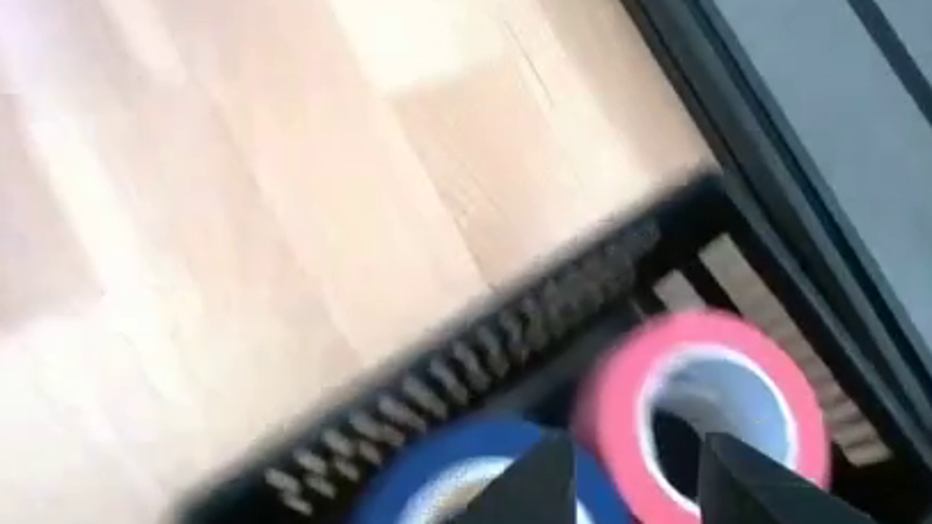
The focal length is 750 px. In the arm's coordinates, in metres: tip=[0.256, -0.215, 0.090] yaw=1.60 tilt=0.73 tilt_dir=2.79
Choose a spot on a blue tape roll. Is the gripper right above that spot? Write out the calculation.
Blue tape roll: pixel (422, 490)
Going straight down, the gripper lands at: (488, 514)
Gap right in the picture: about -0.025 m
Gap up in the picture: about 0.001 m
Picture right, in the arm's axes = (cos(yaw), sin(yaw)) = (cos(1.60), sin(1.60)) = (-0.029, 1.000)
Picture up, in the arm's axes = (-sin(yaw), cos(yaw)) = (-1.000, -0.029)
Move = gap right * picture right + gap up * picture up = -0.025 * (-0.029, 1.000) + 0.001 * (-1.000, -0.029) = (0.000, -0.025) m
Goal = tip + move = (0.256, -0.215) + (0.000, -0.025) = (0.256, -0.240) m
Length of the move = sqrt(0.000^2 + (-0.025)^2) = 0.025 m
Lined up (within 0.02 m)? 0.025 >= 0.02, so no
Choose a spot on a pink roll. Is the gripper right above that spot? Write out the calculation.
Pink roll: pixel (697, 367)
Going straight down, the gripper lands at: (488, 514)
Gap right in the picture: about 0.040 m
Gap up in the picture: about 0.033 m
Picture right, in the arm's axes = (cos(yaw), sin(yaw)) = (cos(1.60), sin(1.60)) = (-0.029, 1.000)
Picture up, in the arm's axes = (-sin(yaw), cos(yaw)) = (-1.000, -0.029)
Move = gap right * picture right + gap up * picture up = 0.040 * (-0.029, 1.000) + 0.033 * (-1.000, -0.029) = (-0.034, 0.039) m
Goal = tip + move = (0.256, -0.215) + (-0.034, 0.039) = (0.222, -0.176) m
Length of the move = sqrt((-0.034)^2 + 0.039^2) = 0.052 m
Lined up (within 0.02 m)? 0.052 >= 0.02, so no
